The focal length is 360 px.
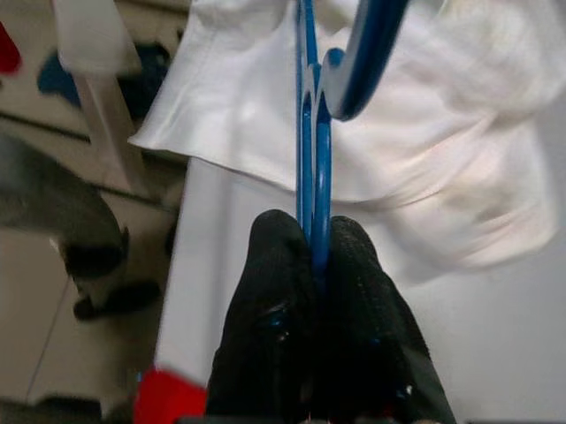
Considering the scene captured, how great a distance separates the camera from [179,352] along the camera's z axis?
0.173 metres

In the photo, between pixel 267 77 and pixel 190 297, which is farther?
pixel 267 77

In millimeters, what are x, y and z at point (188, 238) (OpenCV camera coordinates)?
(-51, 16, 200)

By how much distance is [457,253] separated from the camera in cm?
23.1

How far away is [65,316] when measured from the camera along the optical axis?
0.827 m

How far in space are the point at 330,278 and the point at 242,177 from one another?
0.164 m

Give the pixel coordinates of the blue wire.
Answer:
(312, 132)

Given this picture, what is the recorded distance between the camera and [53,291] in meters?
0.844

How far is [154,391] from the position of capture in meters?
0.163

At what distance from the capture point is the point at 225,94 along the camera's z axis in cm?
25.7

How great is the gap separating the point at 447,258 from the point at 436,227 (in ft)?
0.068

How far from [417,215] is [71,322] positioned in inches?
33.93

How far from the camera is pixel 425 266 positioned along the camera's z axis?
0.728 ft

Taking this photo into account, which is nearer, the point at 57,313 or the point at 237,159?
the point at 237,159

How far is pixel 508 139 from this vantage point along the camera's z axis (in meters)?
0.253

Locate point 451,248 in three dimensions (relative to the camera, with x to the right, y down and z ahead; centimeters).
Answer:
(11.2, 2.5, 23.1)

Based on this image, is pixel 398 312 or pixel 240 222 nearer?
pixel 398 312

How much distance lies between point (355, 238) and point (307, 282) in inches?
0.70
